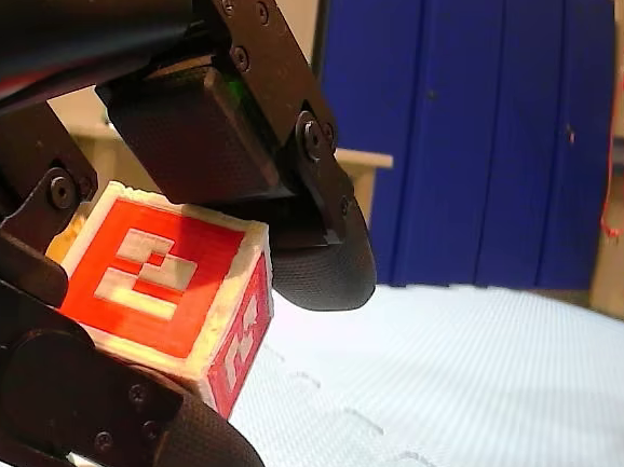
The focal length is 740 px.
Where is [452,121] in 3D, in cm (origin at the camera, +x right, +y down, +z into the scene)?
(70.7, -56.5, 359.5)

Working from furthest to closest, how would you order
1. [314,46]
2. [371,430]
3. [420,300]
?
1. [314,46]
2. [420,300]
3. [371,430]

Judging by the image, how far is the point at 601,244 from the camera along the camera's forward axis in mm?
4178

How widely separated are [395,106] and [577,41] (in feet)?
3.816

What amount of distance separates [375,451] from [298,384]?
0.092 meters

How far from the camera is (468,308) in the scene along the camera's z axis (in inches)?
25.98

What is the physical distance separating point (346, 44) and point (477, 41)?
0.695 meters

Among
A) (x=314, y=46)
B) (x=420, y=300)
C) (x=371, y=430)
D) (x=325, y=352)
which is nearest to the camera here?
(x=371, y=430)

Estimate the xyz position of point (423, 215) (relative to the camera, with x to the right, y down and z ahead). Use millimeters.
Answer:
(560, -95, 3681)

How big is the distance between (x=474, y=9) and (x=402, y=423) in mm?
3408

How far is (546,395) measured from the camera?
16.55 inches

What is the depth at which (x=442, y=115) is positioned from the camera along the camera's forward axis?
3.569 m

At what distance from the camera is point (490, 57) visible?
11.659ft

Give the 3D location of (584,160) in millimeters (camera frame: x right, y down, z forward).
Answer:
(1556, -434, 3876)

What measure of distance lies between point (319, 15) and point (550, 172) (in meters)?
1.530

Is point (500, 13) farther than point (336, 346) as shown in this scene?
Yes

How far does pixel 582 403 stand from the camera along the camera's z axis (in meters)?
0.407

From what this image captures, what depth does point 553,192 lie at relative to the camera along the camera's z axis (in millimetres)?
3863

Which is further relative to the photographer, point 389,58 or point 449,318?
point 389,58

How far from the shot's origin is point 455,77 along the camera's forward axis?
11.585 ft

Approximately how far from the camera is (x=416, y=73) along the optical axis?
11.509 ft

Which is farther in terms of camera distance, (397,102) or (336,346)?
(397,102)

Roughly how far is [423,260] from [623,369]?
10.688 ft
